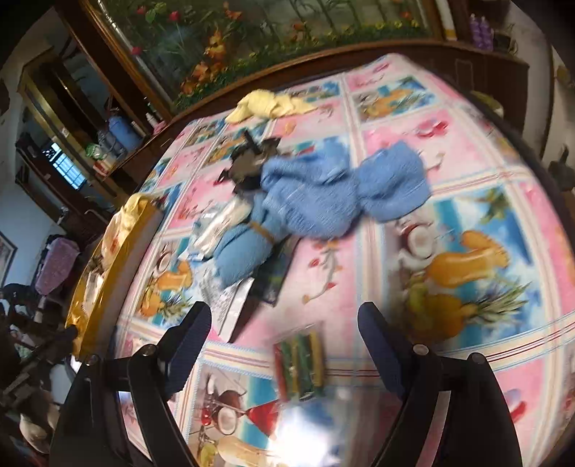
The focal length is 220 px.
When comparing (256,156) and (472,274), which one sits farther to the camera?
(256,156)

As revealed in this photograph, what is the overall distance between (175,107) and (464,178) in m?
1.654

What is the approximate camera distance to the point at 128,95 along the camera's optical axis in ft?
3.593

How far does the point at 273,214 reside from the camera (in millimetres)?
163

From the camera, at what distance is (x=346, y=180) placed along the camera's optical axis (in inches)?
6.03

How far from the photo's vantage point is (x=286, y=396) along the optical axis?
120 millimetres

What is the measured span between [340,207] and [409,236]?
0.063 m

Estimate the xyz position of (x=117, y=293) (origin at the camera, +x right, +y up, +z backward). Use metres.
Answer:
(-0.249, -0.084, -0.248)

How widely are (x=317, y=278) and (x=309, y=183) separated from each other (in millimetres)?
73

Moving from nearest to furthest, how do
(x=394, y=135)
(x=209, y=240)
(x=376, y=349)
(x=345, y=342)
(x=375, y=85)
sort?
(x=376, y=349), (x=345, y=342), (x=209, y=240), (x=394, y=135), (x=375, y=85)

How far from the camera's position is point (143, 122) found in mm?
1256

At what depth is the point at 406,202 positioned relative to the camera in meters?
0.165

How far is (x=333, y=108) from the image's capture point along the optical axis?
0.344 m

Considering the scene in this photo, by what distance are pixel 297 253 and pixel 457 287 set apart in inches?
5.31

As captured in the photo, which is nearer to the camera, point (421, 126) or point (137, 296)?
point (421, 126)

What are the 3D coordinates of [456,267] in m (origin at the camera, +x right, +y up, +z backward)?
(0.123, -0.023, -0.126)

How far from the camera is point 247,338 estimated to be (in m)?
0.162

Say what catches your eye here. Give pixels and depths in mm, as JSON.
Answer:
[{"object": "blue towel", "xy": [323, 194], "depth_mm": 155}, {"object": "counter", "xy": [468, 202], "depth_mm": 143}]
